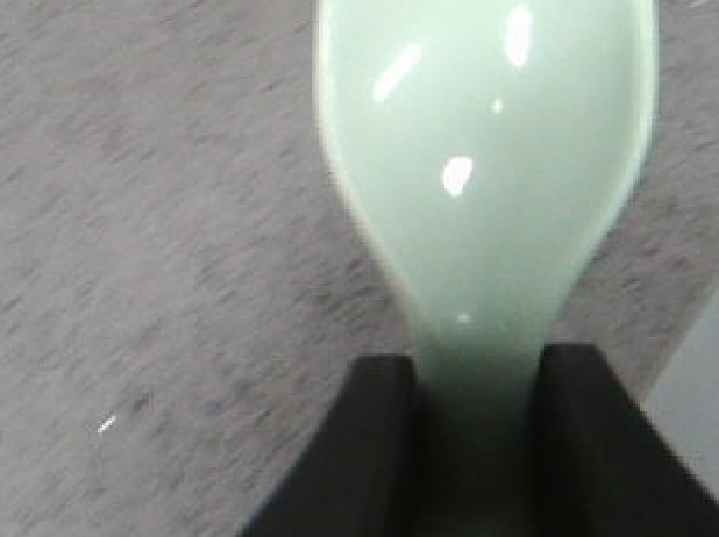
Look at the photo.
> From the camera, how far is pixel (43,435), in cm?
~41.3 centimeters
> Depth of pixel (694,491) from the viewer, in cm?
~8.9 centimeters
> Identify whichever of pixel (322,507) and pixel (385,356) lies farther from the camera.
pixel (385,356)
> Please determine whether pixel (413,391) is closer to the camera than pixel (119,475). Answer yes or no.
yes
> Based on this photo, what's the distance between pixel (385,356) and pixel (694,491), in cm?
~3.8 centimeters
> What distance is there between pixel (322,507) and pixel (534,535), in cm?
~3.6 centimeters
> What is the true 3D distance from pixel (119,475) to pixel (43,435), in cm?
~3.0 centimeters
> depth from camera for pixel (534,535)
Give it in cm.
~11.7 centimeters
